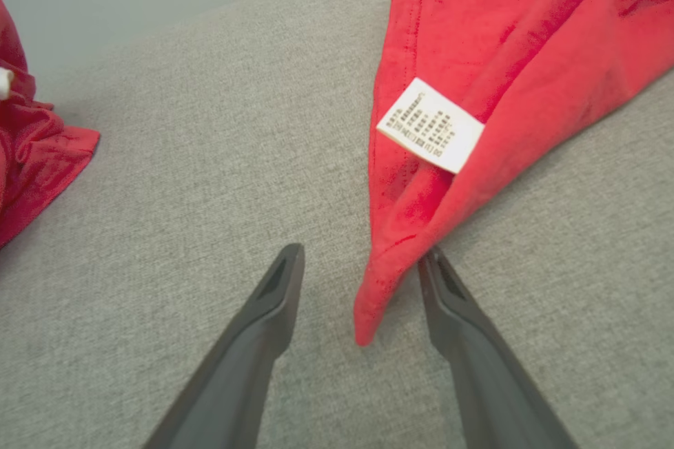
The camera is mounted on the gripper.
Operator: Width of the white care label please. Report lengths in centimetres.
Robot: 3.0 cm
